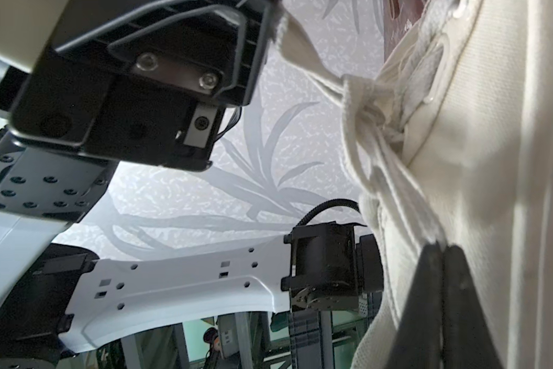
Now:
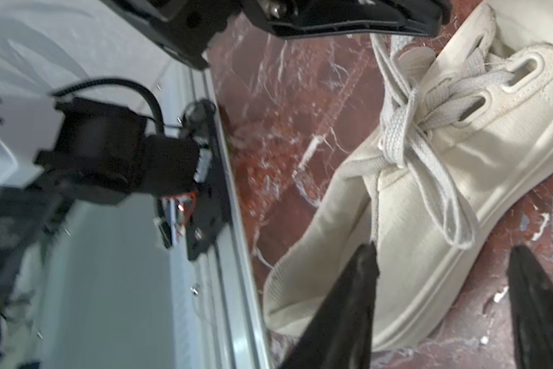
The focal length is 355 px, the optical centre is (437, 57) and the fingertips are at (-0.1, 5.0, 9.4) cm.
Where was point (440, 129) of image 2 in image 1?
[409, 124]
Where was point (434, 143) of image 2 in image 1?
[404, 150]
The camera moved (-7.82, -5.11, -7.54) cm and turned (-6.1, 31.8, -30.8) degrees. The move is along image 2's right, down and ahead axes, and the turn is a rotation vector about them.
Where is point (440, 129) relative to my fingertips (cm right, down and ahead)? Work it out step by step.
In image 1: (409, 124)
Lens distortion: small
With the camera's turn undone = (409, 124) rotated by (6.1, -31.8, 30.8) degrees = (158, 7)
Shift in x = 158 - 440 = -282 px
Pixels from centre = 158 - 437 = -279 px
Depth = (focal length × move right - pixels from centre × move ahead) / shift = (355 × (-7.82) - (-279) × (-7.54)) / (-282) = (-2776.1 - 2103.66) / (-282) = -4879.76 / (-282) = 17.3 cm
Right of the camera ≈ 0.1 cm
Down from the camera ≈ 3.3 cm
From the fingertips = (right, down, depth) - fingertips = (0.1, 3.3, 17.3) - (-0.1, 5.0, 9.4) = (0.2, -1.7, 7.9) cm
Between the fingers? no
